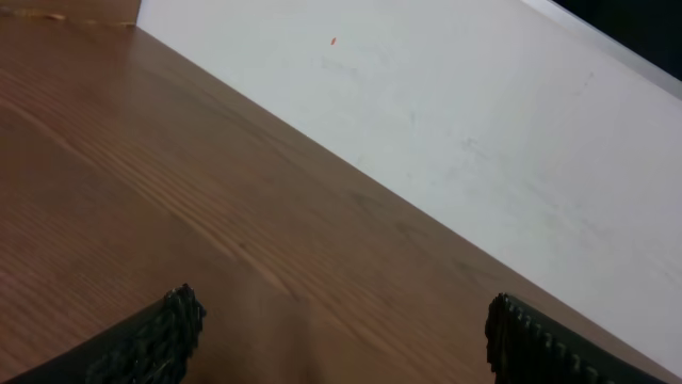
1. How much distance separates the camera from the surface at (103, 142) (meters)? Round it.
0.36m
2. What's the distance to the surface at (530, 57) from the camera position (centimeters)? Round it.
50cm
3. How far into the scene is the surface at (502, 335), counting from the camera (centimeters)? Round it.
9cm
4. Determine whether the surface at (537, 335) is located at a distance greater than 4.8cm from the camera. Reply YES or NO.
YES
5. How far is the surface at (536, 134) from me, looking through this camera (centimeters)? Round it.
54cm
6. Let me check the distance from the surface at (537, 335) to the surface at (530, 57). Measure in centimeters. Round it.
54cm
